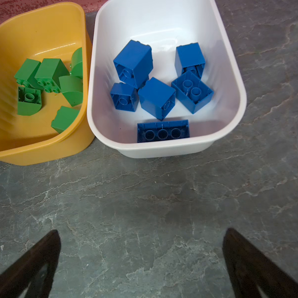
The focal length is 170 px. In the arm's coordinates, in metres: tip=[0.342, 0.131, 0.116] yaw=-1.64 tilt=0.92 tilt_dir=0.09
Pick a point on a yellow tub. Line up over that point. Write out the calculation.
Yellow tub: at (7, 152)
Where the gripper would land: (156, 233)
Gap right in the picture ≈ -0.150 m
Gap up in the picture ≈ 0.075 m
Picture right, in the arm's axes = (cos(yaw), sin(yaw)) = (cos(-1.64), sin(-1.64)) = (-0.069, -0.998)
Picture up, in the arm's axes = (-sin(yaw), cos(yaw)) = (0.998, -0.069)
Move = gap right × picture right + gap up × picture up = -0.150 × (-0.069, -0.998) + 0.075 × (0.998, -0.069) = (0.085, 0.145) m
Goal = tip + move = (0.342, 0.131) + (0.085, 0.145) = (0.427, 0.276) m
Distance to move = √(0.085² + 0.145²) = 0.168 m
Lined up before the move (within 0.02 m)? 0.168 ≥ 0.02, so no
